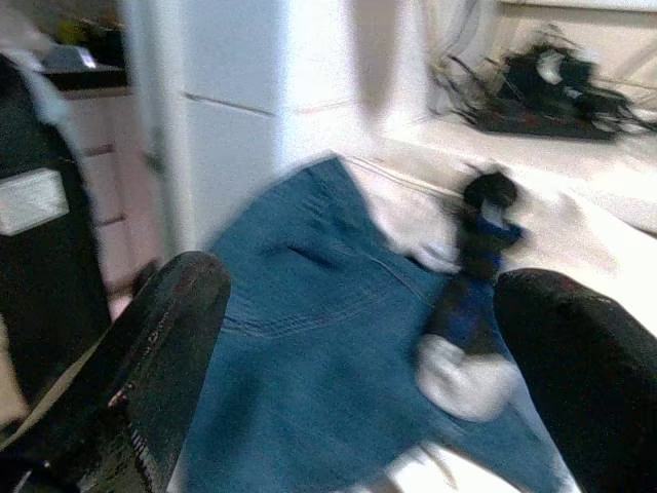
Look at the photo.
Does the spot at pixel x=374, y=393 or the spot at pixel x=292, y=209 sit farther from the camera?
The spot at pixel x=292, y=209 sits farther back.
How far does the spot at pixel x=598, y=403 lie from the point of view of this shot?
Close to 6.8cm.
What's the range from the camera to the spot at pixel x=476, y=468?
The depth is 23.4cm.
Where along the depth axis is the spot at pixel x=172, y=80, counting from the camera?
Approximately 40.7cm.
Report the depth value at the spot at pixel x=217, y=66.
Maybe 38.1cm.
Find out if the spot at pixel x=197, y=174 is farther than 100cm from the camera
no
